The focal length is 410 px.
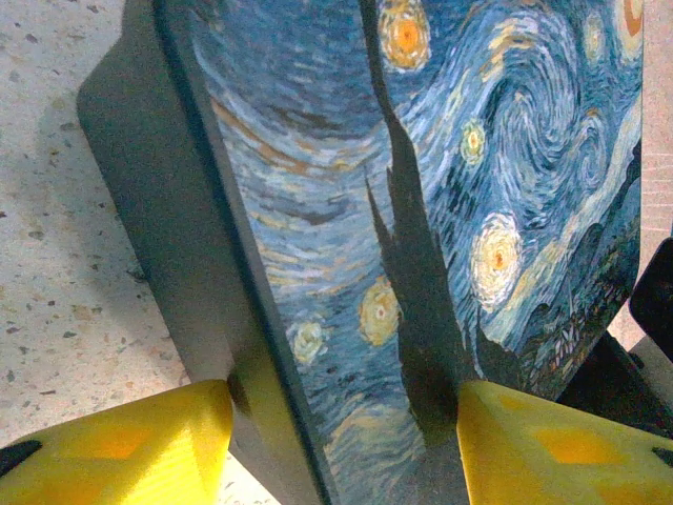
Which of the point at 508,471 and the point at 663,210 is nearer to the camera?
the point at 508,471

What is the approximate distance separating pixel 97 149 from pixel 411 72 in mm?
76

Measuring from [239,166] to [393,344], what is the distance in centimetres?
4.2

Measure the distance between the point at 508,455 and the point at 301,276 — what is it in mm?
45

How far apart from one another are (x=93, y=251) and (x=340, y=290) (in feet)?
0.26

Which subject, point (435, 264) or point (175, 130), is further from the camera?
point (435, 264)

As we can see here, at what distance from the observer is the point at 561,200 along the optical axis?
11.6 cm

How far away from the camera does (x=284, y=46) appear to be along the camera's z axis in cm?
5.5

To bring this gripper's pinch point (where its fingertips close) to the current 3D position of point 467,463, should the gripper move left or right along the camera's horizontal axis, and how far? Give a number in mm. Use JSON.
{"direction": "right", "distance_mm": 27}

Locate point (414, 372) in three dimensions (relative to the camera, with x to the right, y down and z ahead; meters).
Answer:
(0.015, 0.023, 0.079)

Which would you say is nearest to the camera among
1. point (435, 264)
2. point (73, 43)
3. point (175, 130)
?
point (175, 130)

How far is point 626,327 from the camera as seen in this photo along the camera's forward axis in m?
0.43

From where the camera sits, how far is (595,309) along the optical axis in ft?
0.47

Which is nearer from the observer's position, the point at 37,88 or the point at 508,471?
the point at 508,471

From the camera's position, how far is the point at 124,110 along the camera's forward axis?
0.224 feet

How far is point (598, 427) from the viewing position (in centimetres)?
6.8

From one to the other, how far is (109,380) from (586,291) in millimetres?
151

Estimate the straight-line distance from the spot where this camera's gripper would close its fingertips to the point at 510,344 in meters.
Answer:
0.05

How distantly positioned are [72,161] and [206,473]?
0.267ft

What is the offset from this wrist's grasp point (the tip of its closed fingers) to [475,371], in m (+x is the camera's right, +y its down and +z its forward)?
(0.031, -0.006, 0.001)

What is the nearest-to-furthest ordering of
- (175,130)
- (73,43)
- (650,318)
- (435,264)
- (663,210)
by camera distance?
(175,130) < (435,264) < (73,43) < (650,318) < (663,210)

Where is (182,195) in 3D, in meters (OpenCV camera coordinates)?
(-0.023, -0.009, 0.062)

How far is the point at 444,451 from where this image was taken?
0.294ft

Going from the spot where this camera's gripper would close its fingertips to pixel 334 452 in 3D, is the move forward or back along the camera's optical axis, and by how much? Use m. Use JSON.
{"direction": "back", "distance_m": 0.025}

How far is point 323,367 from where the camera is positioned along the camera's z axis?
6.4cm

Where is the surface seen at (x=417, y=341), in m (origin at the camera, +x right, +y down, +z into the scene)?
(0.016, 0.017, 0.079)

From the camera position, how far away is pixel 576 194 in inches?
4.83
